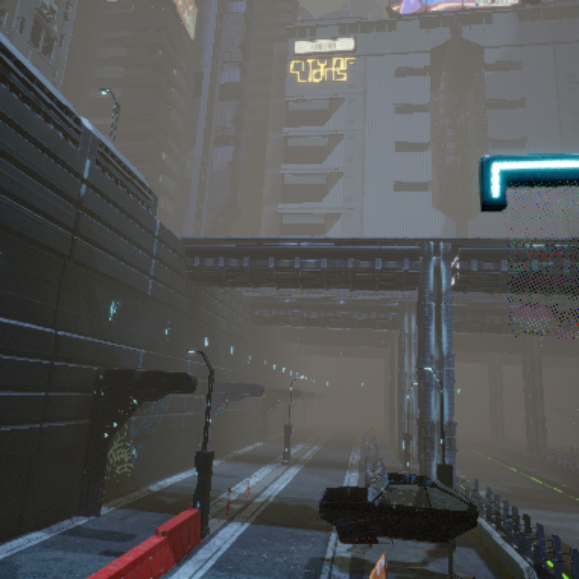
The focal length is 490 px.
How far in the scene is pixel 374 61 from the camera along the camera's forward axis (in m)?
71.7

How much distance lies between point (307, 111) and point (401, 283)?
54.6m

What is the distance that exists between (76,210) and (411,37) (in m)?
70.2

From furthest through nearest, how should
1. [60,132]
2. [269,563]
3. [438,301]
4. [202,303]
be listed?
[202,303], [438,301], [60,132], [269,563]

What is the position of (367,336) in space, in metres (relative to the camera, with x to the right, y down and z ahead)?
(8.35, 5.03, 53.10)

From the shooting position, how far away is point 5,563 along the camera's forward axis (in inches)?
469

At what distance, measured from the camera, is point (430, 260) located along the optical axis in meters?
23.7

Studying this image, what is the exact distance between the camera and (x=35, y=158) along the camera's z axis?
45.4ft

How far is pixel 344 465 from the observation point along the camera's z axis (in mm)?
33286

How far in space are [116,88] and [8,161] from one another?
165ft

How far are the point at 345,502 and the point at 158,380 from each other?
779 cm

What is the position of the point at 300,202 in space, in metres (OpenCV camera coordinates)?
(1.46, -12.46, 69.17)

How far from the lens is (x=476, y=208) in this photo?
73.1 m

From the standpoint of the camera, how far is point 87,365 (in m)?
17.0

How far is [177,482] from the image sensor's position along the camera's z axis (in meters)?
23.5

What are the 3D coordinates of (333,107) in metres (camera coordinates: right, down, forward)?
(6.48, -27.16, 71.64)

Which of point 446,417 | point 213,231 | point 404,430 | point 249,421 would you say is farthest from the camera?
point 213,231

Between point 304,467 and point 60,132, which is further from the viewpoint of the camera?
point 304,467

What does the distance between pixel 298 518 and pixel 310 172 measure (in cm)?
5714

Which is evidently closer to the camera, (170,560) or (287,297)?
(170,560)

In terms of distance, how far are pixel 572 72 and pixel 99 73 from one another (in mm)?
62488

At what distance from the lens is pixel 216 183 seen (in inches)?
2584
